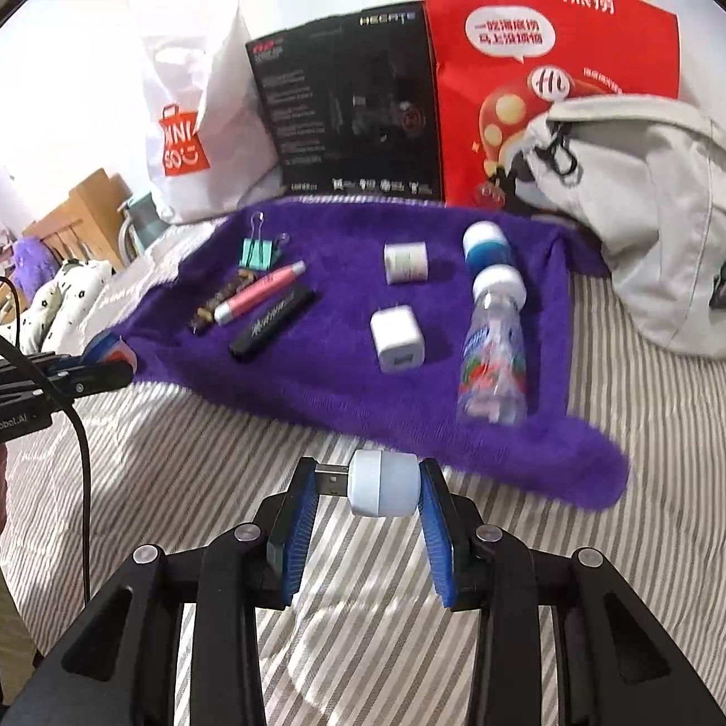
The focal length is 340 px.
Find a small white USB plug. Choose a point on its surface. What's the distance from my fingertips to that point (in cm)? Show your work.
Where the fingertips would meet: pixel (371, 474), depth ≈ 12.9 cm
Small white USB plug: pixel (381, 483), depth ≈ 11.0 cm
Ahead = object depth - fingertip depth = 11.0 - 12.9 = -1.9 cm
Right of the fingertips ≈ 0.3 cm
Down from the fingertips ≈ -0.2 cm
Straight-line distance = sqrt(ahead^2 + right^2 + down^2) = sqrt((-1.9)^2 + 0.3^2 + (-0.2)^2) = 1.9 cm
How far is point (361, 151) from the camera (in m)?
0.323
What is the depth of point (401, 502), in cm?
11.0
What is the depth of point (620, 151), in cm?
14.5
